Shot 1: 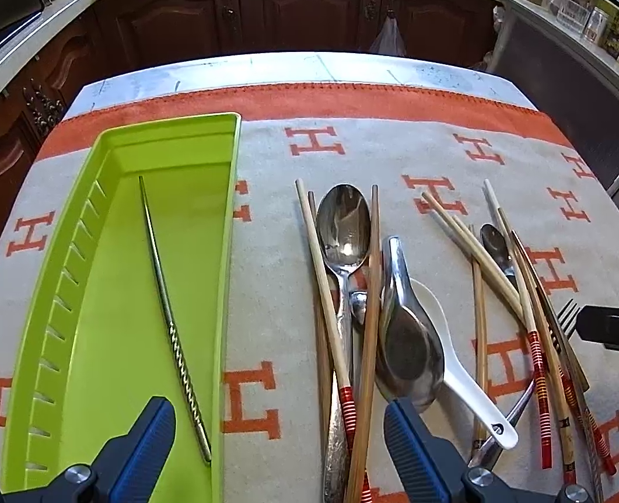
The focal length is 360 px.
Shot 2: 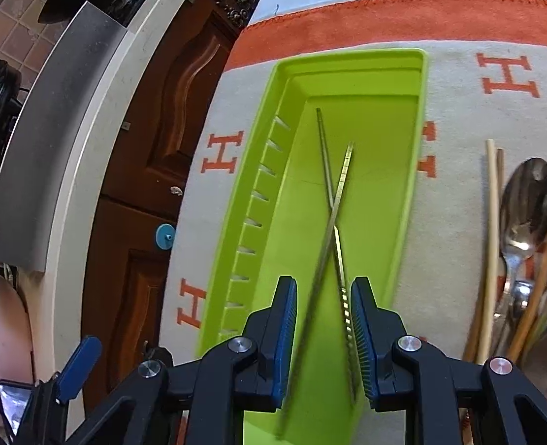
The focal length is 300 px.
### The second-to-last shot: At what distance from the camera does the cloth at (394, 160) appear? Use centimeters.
30.9 cm.

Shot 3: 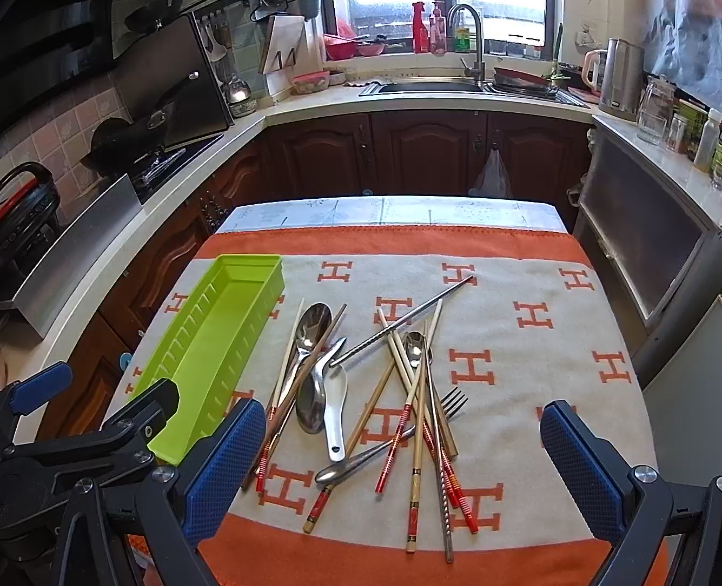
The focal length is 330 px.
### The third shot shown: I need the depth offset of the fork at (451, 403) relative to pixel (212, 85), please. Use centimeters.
-49.9 cm.

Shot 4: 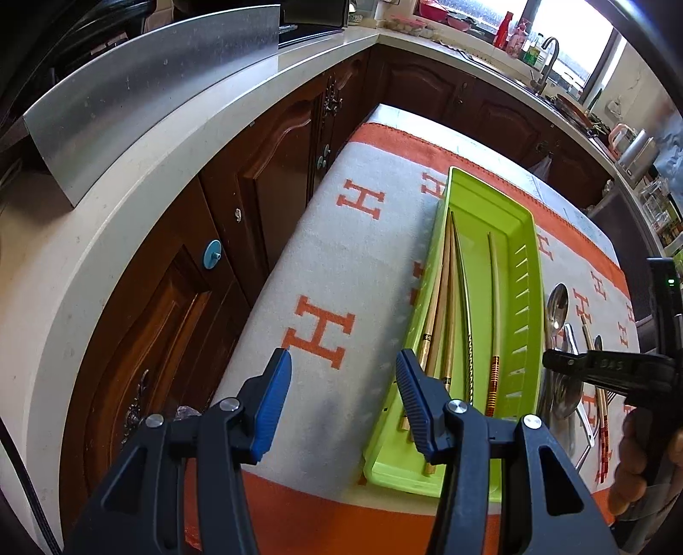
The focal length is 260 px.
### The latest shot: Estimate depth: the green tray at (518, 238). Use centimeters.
25.5 cm.

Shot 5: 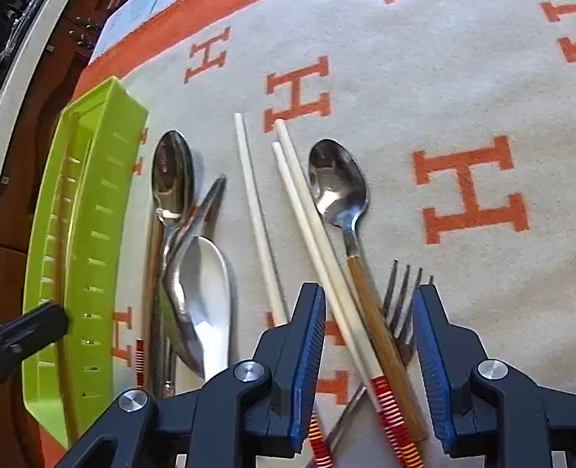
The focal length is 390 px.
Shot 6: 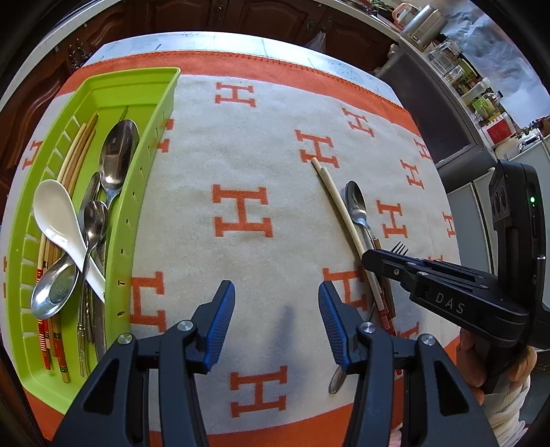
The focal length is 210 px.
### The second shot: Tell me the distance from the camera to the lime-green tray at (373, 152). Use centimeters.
20.4 cm.

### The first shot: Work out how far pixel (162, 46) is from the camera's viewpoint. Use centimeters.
77.8 cm.

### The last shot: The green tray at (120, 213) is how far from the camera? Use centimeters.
9.9 cm.

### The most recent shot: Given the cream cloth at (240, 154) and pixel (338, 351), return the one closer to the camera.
Pixel (338, 351).

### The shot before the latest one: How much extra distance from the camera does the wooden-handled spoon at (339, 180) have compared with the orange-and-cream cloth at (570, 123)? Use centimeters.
5.2 cm.

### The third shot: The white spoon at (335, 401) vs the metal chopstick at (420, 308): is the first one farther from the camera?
No.

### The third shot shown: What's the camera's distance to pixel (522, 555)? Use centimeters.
18.6 cm.

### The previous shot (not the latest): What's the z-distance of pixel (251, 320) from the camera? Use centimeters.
20.7 cm.

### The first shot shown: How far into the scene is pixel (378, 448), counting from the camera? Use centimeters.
17.1 cm.

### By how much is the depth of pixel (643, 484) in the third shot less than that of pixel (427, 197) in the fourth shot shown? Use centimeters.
23.3 cm.

